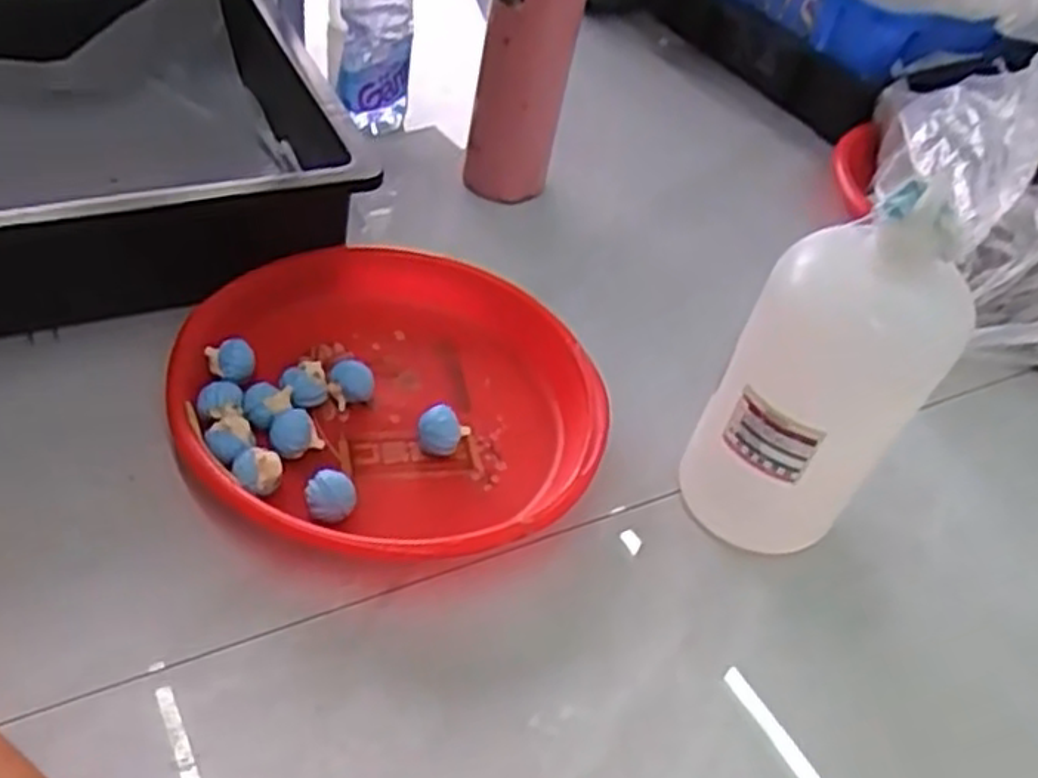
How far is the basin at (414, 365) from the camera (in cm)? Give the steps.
Endpoints: (165, 404), (609, 404)
True size ≈ 27.3 cm
Size in pixels = 609 - 165 = 444 px
Focal length ≈ 920 px
Distance = focal length × true size / size in pixels = 920 × 27.3 / 444 = 56.6 cm
